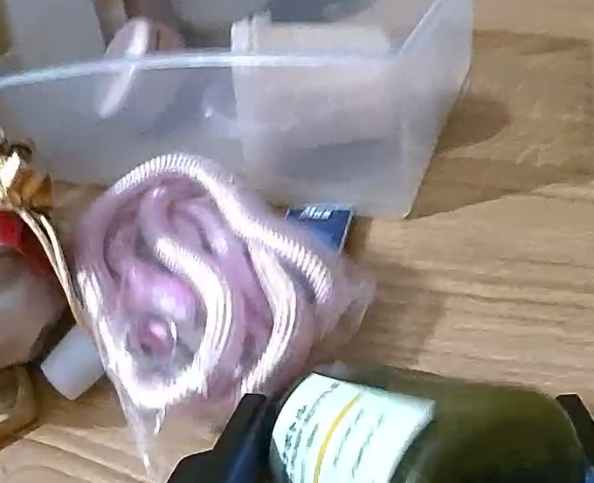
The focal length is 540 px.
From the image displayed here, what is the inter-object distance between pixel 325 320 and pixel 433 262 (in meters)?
0.053

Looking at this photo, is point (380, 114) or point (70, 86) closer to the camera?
point (380, 114)

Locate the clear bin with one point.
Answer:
(329, 78)

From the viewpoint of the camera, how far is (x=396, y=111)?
0.581ft

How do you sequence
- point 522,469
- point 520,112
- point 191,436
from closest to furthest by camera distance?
point 522,469, point 191,436, point 520,112

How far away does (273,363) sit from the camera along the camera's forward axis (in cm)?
14.9

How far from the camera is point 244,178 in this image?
0.233 meters

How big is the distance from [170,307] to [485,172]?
144mm

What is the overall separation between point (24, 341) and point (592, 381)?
19.8cm

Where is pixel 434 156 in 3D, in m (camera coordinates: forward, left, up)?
(0.241, -0.062, 0.039)

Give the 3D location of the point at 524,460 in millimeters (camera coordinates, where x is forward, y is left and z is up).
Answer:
(79, -37, -37)

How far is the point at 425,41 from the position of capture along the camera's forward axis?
17.7 cm

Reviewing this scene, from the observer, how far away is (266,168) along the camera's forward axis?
22.3 cm

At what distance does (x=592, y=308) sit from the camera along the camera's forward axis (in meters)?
0.160

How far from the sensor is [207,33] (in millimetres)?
377

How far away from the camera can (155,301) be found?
0.172m

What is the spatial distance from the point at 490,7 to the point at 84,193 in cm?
32.5

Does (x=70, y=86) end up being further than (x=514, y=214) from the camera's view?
Yes
